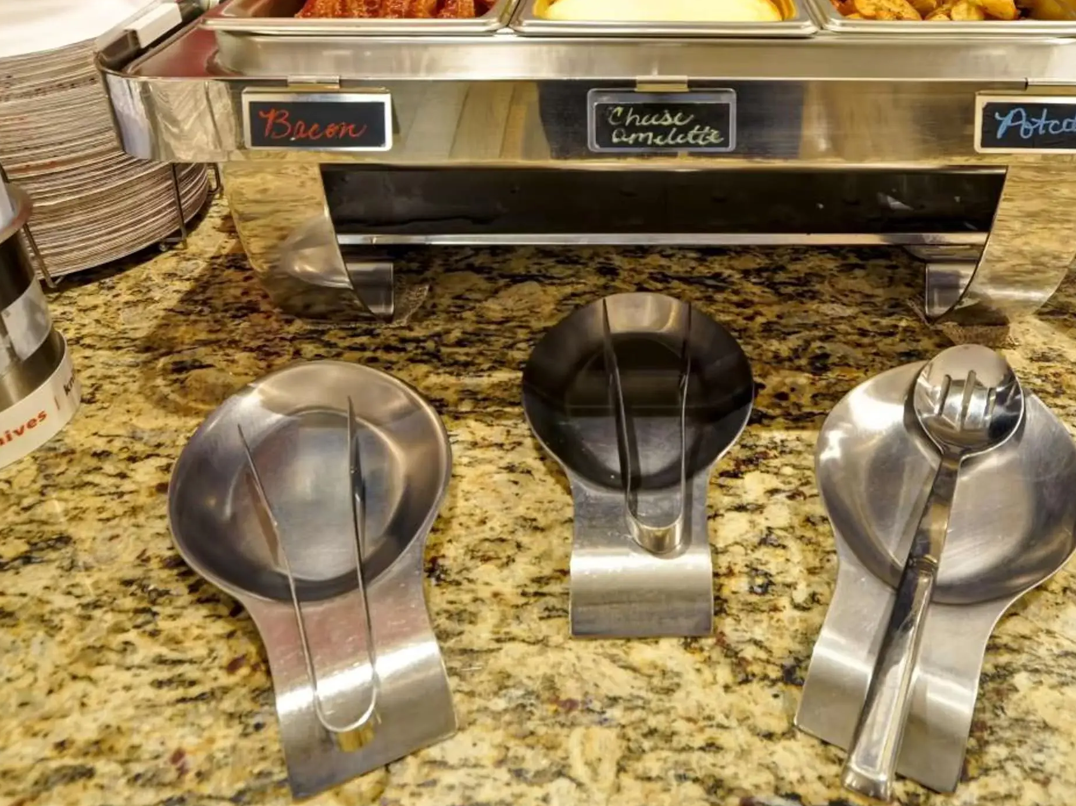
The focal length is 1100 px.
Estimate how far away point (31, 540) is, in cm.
50.5
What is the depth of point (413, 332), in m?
0.65
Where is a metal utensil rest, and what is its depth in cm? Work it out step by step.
Location: (326, 557)
Opposite edges: (288, 369), (368, 769)
Apparent size = √((368 − 288)² + (769 − 369)²) = 408 px
True size ≈ 18.2 cm
Depth = focal length × true size ÷ apparent size = 1100 × 18.2 ÷ 408 = 49.1 cm
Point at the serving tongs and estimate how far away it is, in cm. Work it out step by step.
Location: (932, 555)
Opposite edges: (869, 792), (987, 349)
Apparent size = √((987 − 869)² + (792 − 349)²) = 458 px
True size ≈ 20.6 cm
Depth = focal length × true size ÷ apparent size = 1100 × 20.6 ÷ 458 = 49.5 cm
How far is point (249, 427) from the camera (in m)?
0.54
